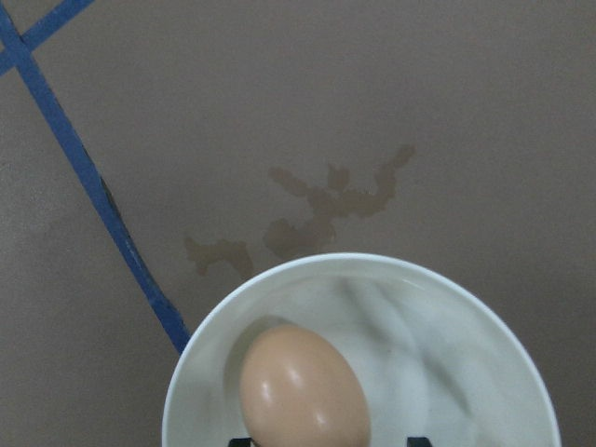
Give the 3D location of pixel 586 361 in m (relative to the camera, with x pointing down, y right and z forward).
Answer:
(0.053, 0.113, 0.169)

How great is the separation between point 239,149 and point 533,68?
0.408ft

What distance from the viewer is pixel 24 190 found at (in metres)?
0.207

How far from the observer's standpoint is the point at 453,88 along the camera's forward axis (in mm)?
177

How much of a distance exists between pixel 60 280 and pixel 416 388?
0.167 metres

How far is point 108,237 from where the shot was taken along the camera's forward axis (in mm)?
201

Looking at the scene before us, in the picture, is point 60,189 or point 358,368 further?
point 60,189

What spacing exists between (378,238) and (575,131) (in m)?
0.087

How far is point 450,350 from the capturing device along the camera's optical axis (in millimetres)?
166

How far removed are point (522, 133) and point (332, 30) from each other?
3.50 inches

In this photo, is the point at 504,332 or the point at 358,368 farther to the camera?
the point at 358,368

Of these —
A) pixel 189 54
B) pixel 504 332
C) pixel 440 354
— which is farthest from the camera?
pixel 189 54

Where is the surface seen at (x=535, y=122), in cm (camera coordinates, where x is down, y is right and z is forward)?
(-4.1, 9.4, 17.2)

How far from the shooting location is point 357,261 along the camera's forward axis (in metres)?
0.159

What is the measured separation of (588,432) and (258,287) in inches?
5.55

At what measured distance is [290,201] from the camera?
7.38 inches

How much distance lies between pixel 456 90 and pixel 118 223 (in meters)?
0.159

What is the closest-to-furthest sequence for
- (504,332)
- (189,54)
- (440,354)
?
(504,332) → (440,354) → (189,54)

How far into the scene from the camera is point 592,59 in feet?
0.554

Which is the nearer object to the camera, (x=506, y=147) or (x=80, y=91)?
(x=506, y=147)

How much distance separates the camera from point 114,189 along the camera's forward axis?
0.200 m

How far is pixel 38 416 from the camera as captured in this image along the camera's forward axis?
0.206 m

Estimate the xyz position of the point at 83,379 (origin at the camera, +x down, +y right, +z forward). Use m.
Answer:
(0.072, -0.101, 0.202)
